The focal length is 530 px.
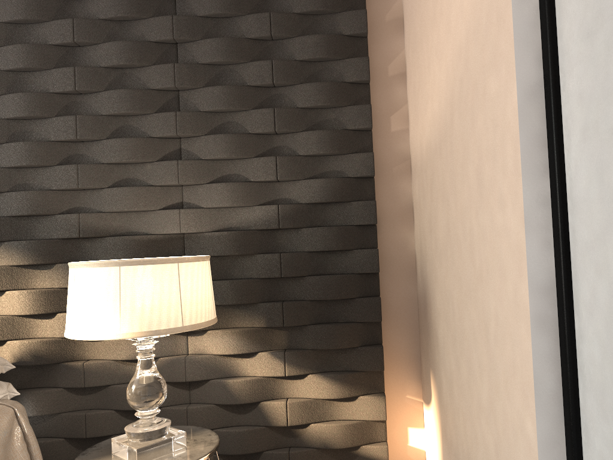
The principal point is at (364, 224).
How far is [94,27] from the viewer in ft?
7.10

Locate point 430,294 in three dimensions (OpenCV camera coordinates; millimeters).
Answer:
(229, 245, 1840)

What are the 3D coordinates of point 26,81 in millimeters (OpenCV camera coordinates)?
(-1391, -589, 2169)

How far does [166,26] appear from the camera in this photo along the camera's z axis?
7.09 feet

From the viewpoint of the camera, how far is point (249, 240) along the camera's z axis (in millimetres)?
2150

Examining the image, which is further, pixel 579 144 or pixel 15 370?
pixel 15 370

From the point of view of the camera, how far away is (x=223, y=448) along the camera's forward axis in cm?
211

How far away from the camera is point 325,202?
2.18 meters

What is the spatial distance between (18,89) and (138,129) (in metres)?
0.51

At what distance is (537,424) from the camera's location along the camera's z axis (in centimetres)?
77

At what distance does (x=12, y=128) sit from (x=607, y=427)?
2.38 meters

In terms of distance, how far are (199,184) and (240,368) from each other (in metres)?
0.78

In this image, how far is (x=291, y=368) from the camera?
6.99 ft

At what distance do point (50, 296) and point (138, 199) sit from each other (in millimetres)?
523

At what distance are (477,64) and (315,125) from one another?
1261mm

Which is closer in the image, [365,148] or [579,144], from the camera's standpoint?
[579,144]

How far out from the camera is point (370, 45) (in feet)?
7.47

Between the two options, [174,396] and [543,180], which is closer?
[543,180]

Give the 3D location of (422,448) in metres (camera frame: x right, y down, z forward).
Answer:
(0.24, 0.95, 2.22)

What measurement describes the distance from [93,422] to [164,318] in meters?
0.88

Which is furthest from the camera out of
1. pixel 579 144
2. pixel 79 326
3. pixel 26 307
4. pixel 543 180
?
pixel 26 307

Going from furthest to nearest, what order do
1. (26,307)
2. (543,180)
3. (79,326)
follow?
1. (26,307)
2. (79,326)
3. (543,180)

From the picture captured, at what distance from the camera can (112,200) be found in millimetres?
2134
